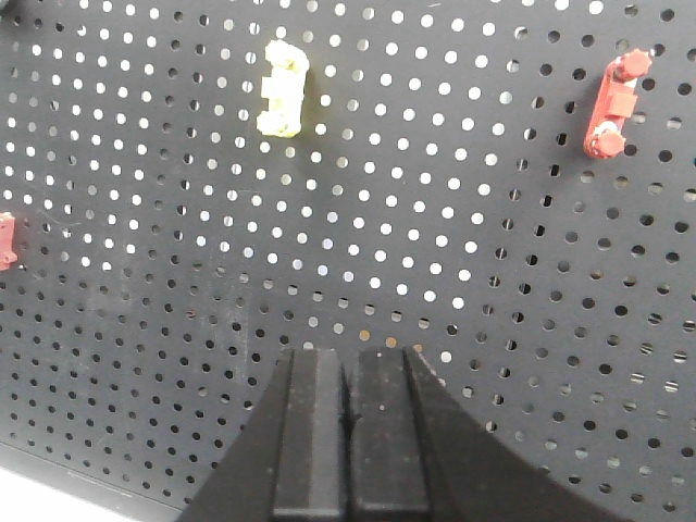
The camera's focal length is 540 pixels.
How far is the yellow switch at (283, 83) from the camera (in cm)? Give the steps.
Actual size ≈ 4.9 cm
Edge pixels: (278, 137), (288, 43)
Size in the image = √((288 − 278)² + (137 − 43)²) = 95 px
Distance = focal length × actual size / size in the image = 540 × 4.9 / 95 = 27.9 cm
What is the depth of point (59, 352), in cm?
37.7
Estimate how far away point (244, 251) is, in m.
0.333
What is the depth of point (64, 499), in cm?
38.9
